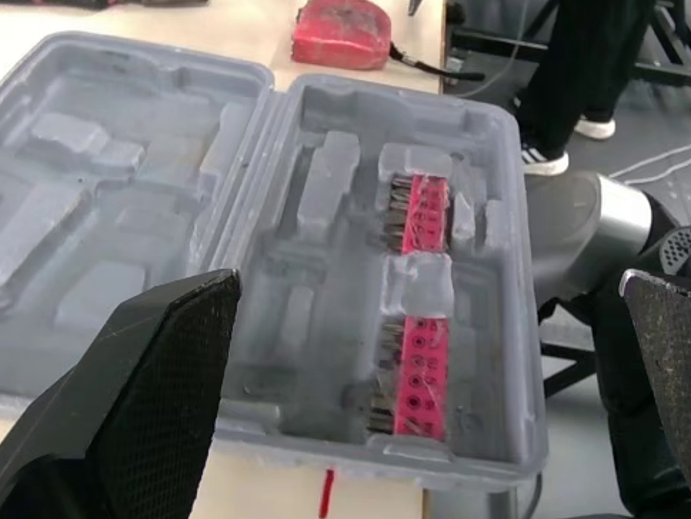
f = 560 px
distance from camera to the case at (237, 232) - 227 millimetres
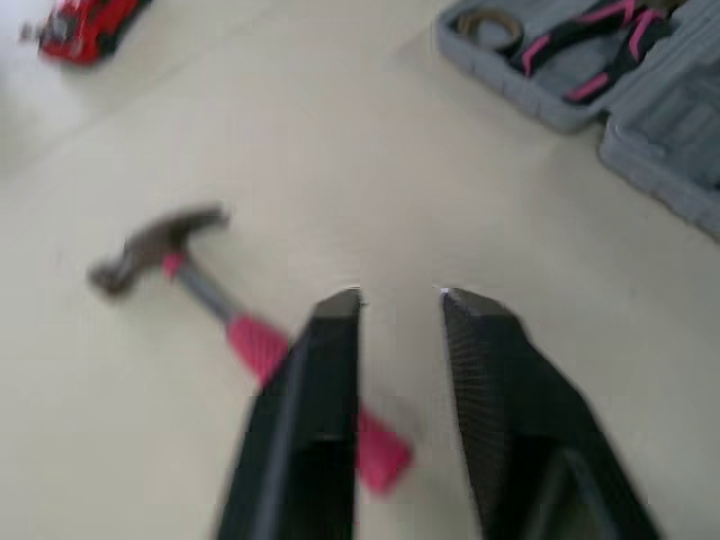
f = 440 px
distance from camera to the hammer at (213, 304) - 214 millimetres
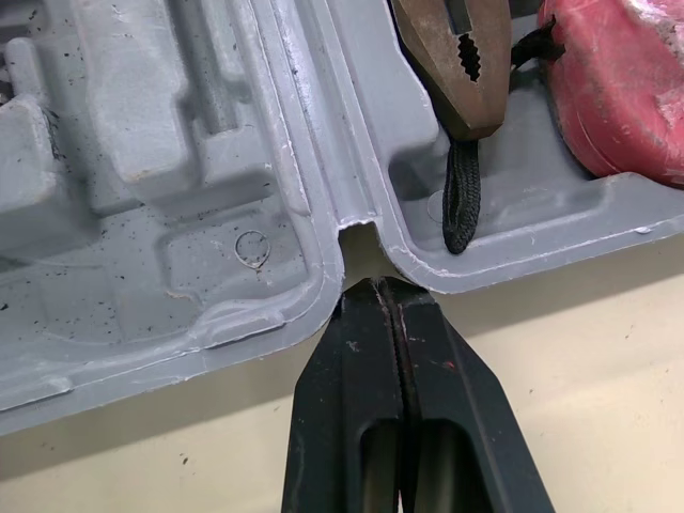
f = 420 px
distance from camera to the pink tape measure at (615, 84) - 88 millimetres
